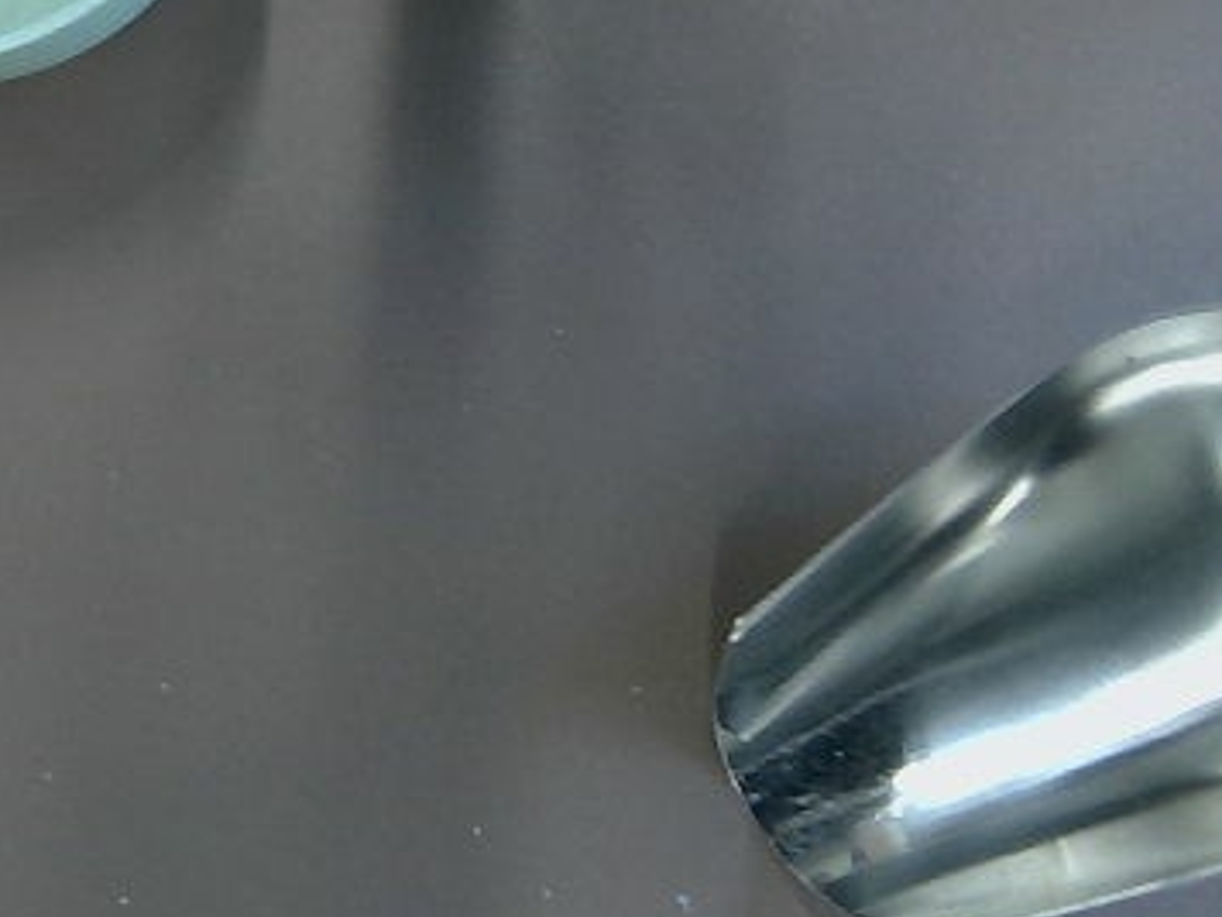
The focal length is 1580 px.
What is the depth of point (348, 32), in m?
0.360
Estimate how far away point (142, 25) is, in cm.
36.4
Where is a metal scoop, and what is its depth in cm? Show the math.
Pixel: (1148, 640)
Opposite edges: (1045, 382), (1183, 878)
Apparent span = √((1183 - 1045)² + (878 - 382)²) = 515 px
Real span ≈ 9.4 cm
Depth = focal length · real span / apparent span = 1580 · 9.4 / 515 = 28.8 cm
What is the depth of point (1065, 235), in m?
0.339
